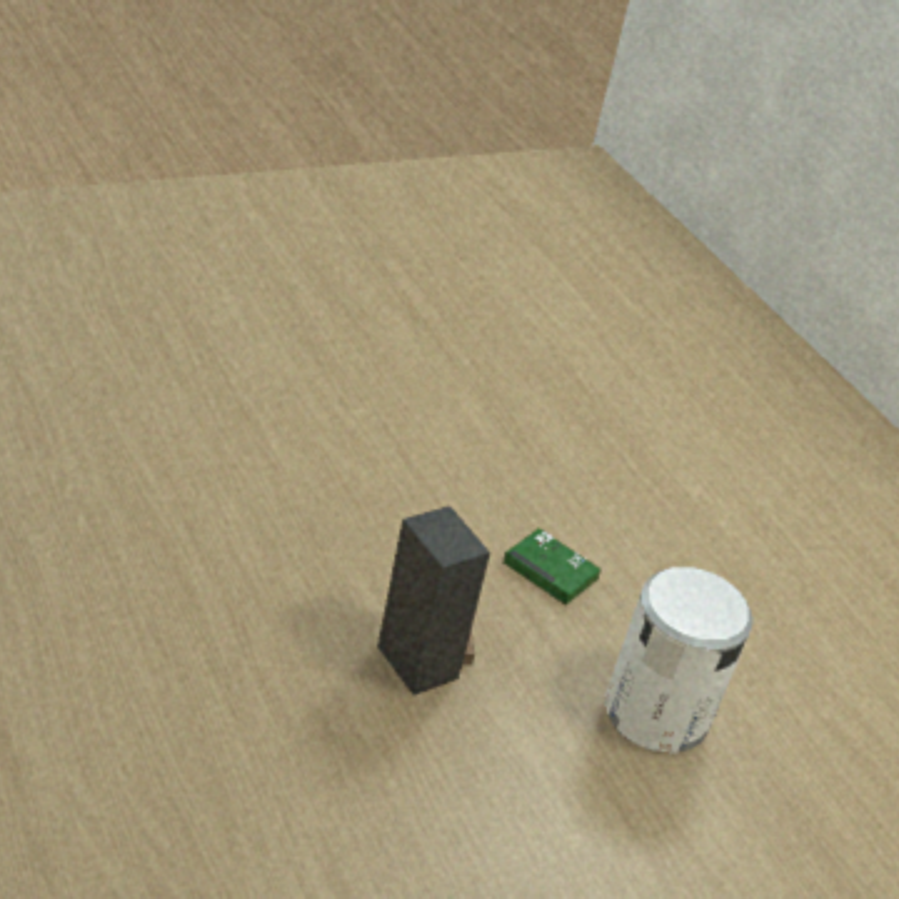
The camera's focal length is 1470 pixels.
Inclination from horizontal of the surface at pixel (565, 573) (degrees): 1°
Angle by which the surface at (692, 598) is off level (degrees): 0°
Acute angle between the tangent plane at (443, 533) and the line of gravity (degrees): 90°
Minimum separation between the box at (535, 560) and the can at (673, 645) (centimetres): 8 cm
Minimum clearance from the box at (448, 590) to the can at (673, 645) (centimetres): 10 cm
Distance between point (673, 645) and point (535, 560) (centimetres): 19 cm
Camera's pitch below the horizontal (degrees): 38°
